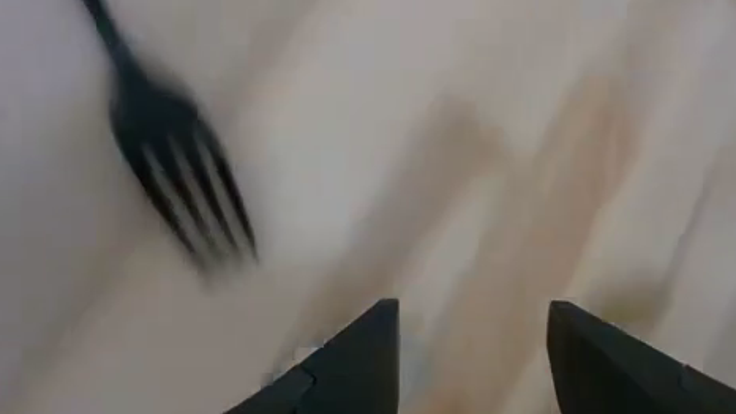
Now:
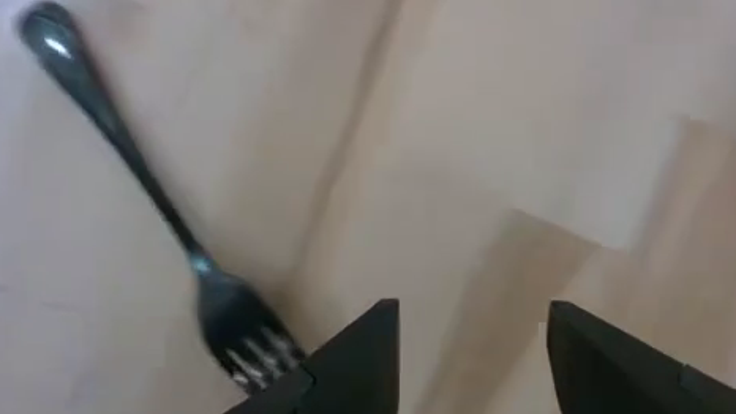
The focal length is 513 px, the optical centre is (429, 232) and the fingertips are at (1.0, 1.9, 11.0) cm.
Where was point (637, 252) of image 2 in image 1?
[537, 156]
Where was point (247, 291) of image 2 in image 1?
[183, 104]
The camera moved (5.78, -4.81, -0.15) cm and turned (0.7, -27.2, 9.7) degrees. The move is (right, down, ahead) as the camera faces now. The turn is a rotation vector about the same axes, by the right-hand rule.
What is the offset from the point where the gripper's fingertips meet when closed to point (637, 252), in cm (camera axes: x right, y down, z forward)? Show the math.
Match in image 1: (537, 156)
Lens distortion: small
With the camera's turn undone = (537, 156) rotated by (-0.7, 27.2, -9.7) degrees = (824, 99)
Shift in x = 824 - 637 = 187 px
Pixels from centre = 824 - 429 = 395 px
Depth = (focal length * move right - pixels from centre * move ahead) / shift = (513 * 5.78 - 395 * (-0.15)) / 187 = (2965.14 - (-59.25)) / 187 = 3024.39 / 187 = 16.2 cm
Right of the camera = (x - centre x) * depth / focal length = (637 - 429) * 16.2 / 513 = 6.6 cm
Down from the camera = (y - centre y) * depth / focal length = (252 - 232) * 16.2 / 513 = 0.6 cm
From the fingertips = (right, down, depth) - fingertips = (6.6, 0.6, 16.2) - (1.0, 1.9, 11.0) = (5.6, -1.3, 5.2) cm
Would the fingertips close on that exact spot? no
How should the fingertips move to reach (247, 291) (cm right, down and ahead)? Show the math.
Match in image 1: (183, 104)
Lens distortion: small
With the camera's turn undone = (183, 104) rotated by (-0.7, 27.2, -9.7) degrees = (427, 143)
Shift in x = 427 - 247 = 180 px
Pixels from centre = 427 - 429 = -2 px
Depth = (focal length * move right - pixels from centre * move ahead) / shift = (513 * 5.78 - (-2) * (-0.15)) / 180 = (2965.14 - 0.3) / 180 = 2964.84 / 180 = 16.5 cm
Right of the camera = (x - centre x) * depth / focal length = (247 - 429) * 16.5 / 513 = -5.9 cm
Down from the camera = (y - centre y) * depth / focal length = (291 - 232) * 16.5 / 513 = 1.9 cm
From the fingertips = (right, down, depth) - fingertips = (-5.9, 1.9, 16.5) - (1.0, 1.9, 11.0) = (-6.9, 0.0, 5.5) cm
Would the fingertips close on that exact spot? no
